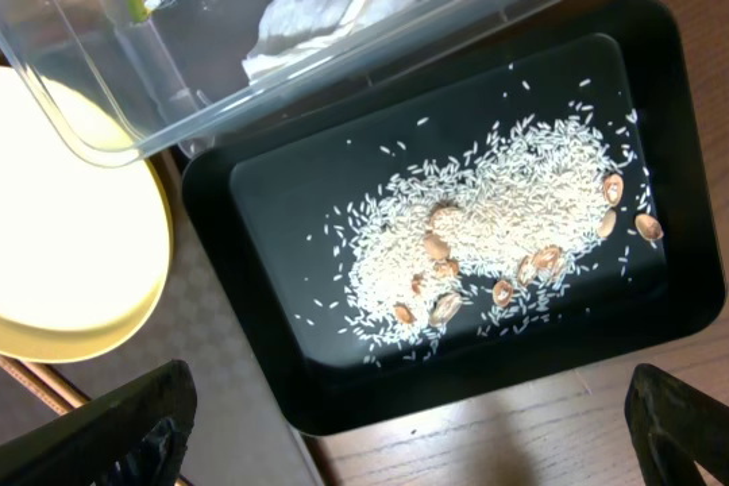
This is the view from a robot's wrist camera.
Query: Determine if the end effector, advanced 360 mm along its pointing direction, would still be short of the shallow black tray located at (266, 184).
Result: No
Query: Side offset from my fingertips to the shallow black tray located at (266, 184)? Reply in plain English.
Result: Seen from the wrist camera, the shallow black tray located at (266, 184) is offset from the fingertips by 89 mm to the left.
